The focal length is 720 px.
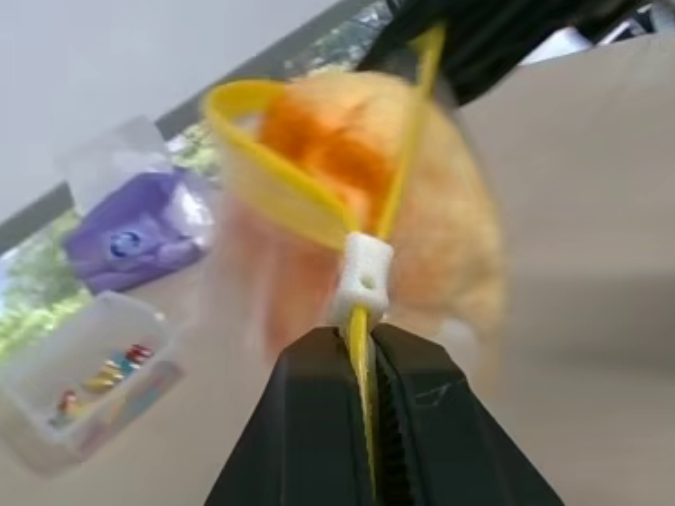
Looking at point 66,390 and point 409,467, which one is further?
point 66,390

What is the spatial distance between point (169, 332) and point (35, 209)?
325mm

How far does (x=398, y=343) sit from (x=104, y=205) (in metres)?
0.490

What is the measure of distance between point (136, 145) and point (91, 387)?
21.2cm

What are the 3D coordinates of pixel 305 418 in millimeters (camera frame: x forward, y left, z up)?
(72, 3, -17)

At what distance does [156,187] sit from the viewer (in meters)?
0.538

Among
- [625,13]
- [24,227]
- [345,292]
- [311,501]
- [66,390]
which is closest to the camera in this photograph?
[311,501]

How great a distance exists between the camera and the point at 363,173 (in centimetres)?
13.6

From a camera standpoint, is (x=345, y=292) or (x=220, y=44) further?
(x=220, y=44)

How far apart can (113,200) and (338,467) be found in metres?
0.507

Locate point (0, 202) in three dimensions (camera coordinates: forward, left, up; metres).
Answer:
(0.650, 0.312, 0.047)

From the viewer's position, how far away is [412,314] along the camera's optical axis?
144 millimetres

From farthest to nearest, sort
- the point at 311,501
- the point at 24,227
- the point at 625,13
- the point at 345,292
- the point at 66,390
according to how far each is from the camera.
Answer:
the point at 24,227
the point at 66,390
the point at 625,13
the point at 345,292
the point at 311,501

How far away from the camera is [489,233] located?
5.99 inches

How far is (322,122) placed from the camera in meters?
0.136

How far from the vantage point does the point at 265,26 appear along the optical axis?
2.751 feet

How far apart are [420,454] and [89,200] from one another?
0.531 meters

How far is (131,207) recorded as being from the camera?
1.754ft

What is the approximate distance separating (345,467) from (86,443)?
349mm

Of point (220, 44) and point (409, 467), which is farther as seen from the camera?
point (220, 44)

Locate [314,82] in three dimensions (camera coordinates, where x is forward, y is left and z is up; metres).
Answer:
(0.147, 0.005, 0.034)

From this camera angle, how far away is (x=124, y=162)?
1.804ft

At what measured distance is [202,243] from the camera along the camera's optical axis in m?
0.536
